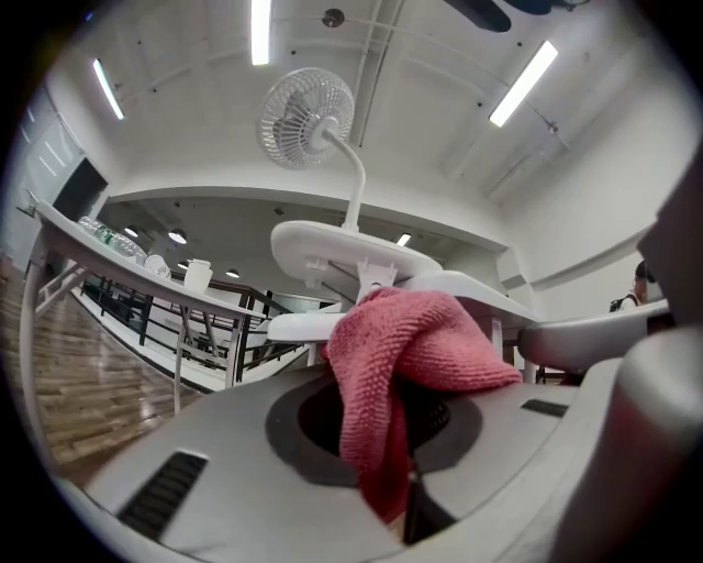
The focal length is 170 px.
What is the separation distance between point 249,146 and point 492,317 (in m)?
3.148

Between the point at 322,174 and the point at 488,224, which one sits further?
the point at 488,224

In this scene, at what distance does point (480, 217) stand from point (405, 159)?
4.866 feet

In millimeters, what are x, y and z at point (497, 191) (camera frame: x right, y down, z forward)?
(2324, -1466, 2281)

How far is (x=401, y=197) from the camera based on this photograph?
6.380 ft

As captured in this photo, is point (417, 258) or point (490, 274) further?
point (490, 274)

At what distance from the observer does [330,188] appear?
5.770 feet

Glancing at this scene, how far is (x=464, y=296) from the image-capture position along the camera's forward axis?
0.086 metres

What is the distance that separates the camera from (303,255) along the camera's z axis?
0.297ft

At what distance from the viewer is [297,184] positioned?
169.1cm

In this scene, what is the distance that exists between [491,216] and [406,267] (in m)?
3.215

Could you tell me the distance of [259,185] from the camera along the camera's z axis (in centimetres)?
158.4

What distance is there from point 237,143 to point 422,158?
9.722ft

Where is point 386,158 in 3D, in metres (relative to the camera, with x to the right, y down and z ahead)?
(0.304, -1.736, 2.172)

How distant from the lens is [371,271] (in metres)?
0.094

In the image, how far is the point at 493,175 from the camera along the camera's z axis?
2.157 m

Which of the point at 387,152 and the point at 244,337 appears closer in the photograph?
the point at 244,337

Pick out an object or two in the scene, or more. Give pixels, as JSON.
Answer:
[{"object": "round cage", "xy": [309, 117]}]
